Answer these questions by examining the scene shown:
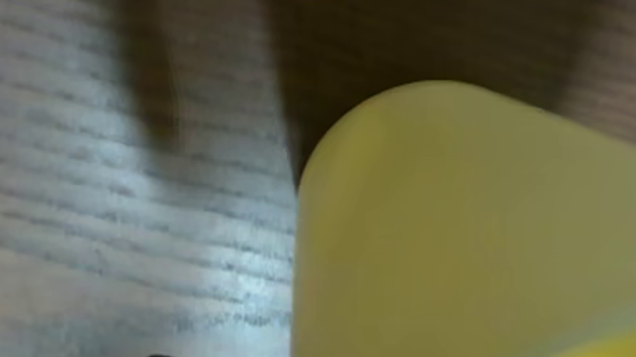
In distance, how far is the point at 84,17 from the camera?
4.02 inches

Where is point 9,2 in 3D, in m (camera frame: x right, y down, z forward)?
(-0.060, -0.034, 0.099)

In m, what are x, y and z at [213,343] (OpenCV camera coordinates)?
(-0.029, 0.046, 0.144)

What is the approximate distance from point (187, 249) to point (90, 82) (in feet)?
0.151

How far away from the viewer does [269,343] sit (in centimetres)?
14.7

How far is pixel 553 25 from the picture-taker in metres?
0.118

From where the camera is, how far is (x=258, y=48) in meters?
0.110

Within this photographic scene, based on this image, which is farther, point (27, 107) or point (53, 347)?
point (53, 347)

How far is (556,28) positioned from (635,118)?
0.032m

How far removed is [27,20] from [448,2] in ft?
0.277

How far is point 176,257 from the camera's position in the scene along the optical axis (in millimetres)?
130

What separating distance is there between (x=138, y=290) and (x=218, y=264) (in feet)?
0.072

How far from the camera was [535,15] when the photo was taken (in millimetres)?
116

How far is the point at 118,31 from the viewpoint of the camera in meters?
0.105

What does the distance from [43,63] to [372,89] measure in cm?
6.9

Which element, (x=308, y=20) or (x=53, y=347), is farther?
(x=53, y=347)

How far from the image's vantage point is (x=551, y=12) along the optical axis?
0.116 metres

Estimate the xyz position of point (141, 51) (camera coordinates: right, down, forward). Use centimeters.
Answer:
(-3.6, -2.6, 10.7)

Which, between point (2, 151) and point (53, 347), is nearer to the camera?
point (2, 151)

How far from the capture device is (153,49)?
0.107m
